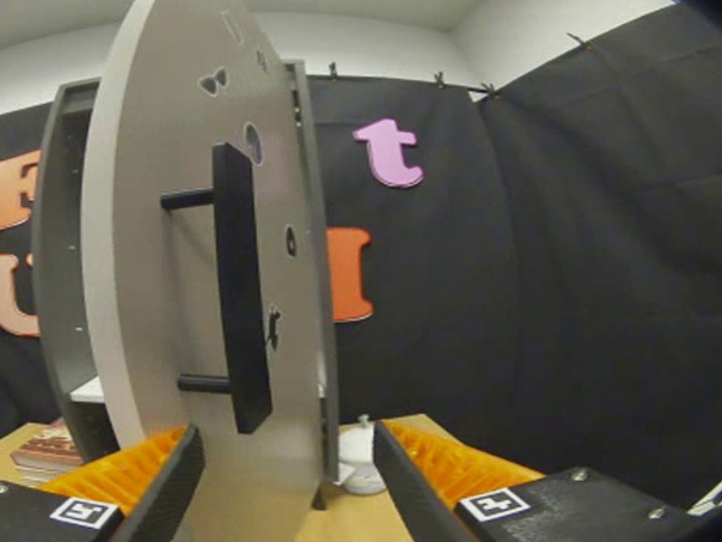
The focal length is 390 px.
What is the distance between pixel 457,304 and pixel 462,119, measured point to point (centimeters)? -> Roughly 68.1 cm.
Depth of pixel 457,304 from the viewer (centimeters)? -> 110.3 cm, roughly.
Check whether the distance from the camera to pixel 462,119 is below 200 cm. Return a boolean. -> True
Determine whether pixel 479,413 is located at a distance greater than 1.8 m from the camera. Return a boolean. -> False
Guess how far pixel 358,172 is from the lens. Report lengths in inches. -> About 41.5 in from the camera.
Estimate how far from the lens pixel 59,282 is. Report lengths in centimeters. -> The depth is 44.8 cm.
